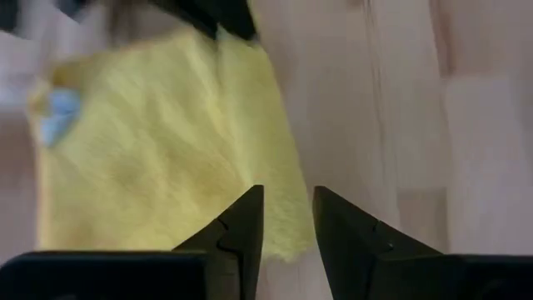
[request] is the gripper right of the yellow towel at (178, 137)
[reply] Yes.
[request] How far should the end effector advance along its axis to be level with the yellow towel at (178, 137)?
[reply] Looks like 6.1 cm.
